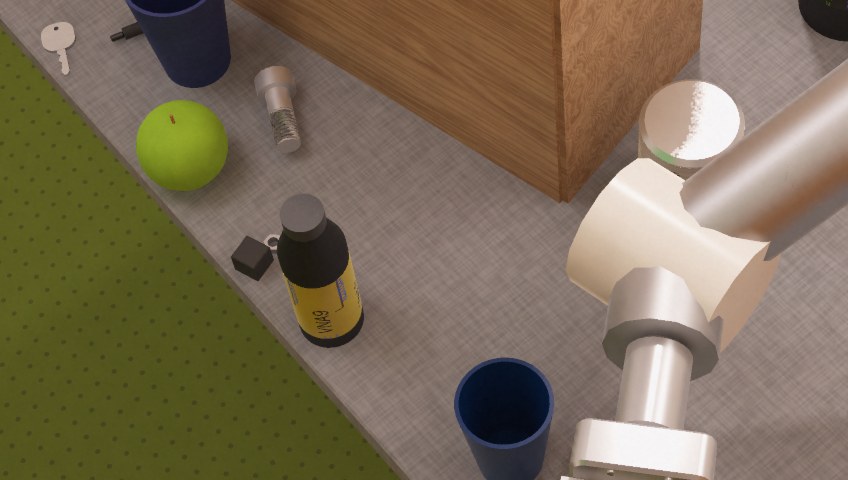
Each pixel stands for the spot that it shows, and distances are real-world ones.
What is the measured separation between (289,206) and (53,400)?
124.8 centimetres

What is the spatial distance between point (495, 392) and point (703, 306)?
19.2 cm

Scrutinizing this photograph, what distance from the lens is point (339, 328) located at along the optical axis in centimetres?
137.0

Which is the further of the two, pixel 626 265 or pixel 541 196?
pixel 541 196

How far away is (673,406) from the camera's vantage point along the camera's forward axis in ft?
3.76

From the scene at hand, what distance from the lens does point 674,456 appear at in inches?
43.94

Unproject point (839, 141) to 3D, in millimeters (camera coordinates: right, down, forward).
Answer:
(253, -60, 1158)

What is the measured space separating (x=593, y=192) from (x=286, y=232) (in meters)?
0.28

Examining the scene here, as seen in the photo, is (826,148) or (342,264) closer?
(826,148)

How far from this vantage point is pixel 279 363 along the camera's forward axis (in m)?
2.44

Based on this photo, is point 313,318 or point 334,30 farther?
point 334,30

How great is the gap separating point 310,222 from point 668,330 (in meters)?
0.26

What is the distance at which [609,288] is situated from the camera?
47.60 inches

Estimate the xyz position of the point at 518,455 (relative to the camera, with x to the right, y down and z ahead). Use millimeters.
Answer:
(63, 143, 1258)

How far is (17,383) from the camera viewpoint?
245.7cm

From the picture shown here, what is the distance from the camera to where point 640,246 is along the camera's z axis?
1.19 m

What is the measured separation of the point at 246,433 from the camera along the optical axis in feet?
7.85
